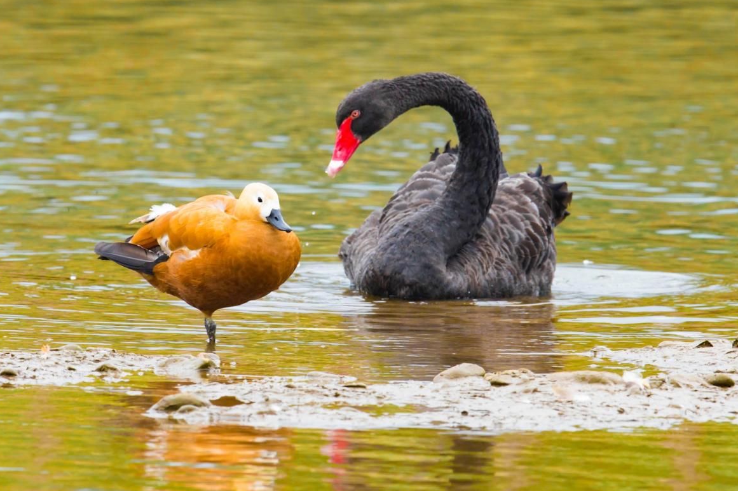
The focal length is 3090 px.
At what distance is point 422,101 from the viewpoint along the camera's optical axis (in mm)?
22958

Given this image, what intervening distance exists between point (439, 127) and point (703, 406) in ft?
73.2

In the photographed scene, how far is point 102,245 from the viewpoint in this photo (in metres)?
17.3

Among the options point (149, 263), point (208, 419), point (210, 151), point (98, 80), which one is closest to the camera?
point (208, 419)

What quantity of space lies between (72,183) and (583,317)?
953 cm

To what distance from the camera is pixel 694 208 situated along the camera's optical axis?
27.3 meters

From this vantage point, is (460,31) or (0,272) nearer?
(0,272)

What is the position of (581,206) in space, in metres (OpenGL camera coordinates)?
(1.92, 0.35, -27.87)

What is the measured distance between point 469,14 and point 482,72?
13567mm

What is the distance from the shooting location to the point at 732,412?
13967 millimetres

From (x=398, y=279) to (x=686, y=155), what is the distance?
1108 cm

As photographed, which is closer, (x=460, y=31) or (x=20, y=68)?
(x=20, y=68)

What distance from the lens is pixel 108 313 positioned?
19.5m

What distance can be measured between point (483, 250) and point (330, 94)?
16.4 m

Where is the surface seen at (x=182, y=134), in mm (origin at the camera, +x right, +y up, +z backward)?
(-2033, 1207, -33744)

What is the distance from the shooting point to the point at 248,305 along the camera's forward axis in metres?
20.8

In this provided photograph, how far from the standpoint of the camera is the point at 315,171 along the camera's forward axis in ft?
98.9

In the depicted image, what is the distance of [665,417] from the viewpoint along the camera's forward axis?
1376cm

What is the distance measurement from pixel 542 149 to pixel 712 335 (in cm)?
1409

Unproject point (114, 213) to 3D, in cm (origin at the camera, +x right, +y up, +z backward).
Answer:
(-217, 28, -2643)

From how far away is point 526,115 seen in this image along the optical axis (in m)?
36.7

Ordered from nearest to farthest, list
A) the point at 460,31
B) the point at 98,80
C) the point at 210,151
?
the point at 210,151
the point at 98,80
the point at 460,31

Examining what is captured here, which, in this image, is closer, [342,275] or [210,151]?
[342,275]
